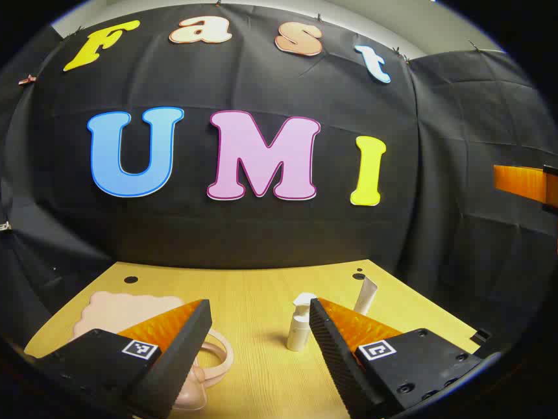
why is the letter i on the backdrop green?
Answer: the letter i is actually yellow, not green.
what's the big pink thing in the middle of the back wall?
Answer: it's a cutout of the letter m.
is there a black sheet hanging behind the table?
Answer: yes, there is.
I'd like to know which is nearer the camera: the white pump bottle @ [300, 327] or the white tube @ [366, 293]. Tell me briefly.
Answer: The white pump bottle is in front.
